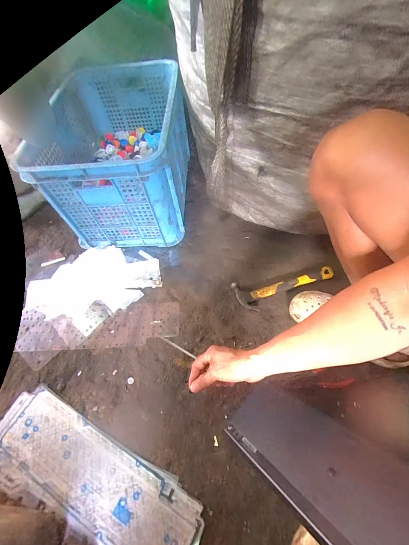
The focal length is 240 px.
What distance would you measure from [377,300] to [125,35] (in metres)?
1.036

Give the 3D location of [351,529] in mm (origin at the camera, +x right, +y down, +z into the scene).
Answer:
(177, 309, 291)

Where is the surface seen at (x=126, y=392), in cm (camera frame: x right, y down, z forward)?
(-17.8, 27.4, 55.3)

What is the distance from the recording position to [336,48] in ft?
1.093

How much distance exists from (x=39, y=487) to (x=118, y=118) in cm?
105.6

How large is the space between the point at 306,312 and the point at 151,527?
0.519 metres

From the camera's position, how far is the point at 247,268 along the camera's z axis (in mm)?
707

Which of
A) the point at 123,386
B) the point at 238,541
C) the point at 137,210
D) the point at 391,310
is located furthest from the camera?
the point at 137,210

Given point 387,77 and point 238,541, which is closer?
point 387,77

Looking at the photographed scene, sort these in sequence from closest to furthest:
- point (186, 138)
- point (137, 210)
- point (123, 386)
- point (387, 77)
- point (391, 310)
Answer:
point (391, 310)
point (387, 77)
point (123, 386)
point (137, 210)
point (186, 138)

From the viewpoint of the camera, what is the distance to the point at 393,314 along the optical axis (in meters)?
0.280

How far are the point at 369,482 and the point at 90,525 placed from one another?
467mm

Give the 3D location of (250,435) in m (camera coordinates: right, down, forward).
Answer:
(0.086, 0.303, 0.450)

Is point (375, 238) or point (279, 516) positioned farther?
point (279, 516)

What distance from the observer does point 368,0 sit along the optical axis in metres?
0.270

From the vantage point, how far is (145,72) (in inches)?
25.93

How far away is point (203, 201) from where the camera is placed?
86.8 centimetres

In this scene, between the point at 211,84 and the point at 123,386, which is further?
the point at 123,386

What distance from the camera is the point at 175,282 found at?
2.289 feet

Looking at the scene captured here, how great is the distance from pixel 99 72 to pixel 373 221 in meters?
0.788

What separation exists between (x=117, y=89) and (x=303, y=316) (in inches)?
32.82

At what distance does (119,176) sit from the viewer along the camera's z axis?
20.51 inches

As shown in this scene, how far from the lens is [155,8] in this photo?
2.295 ft
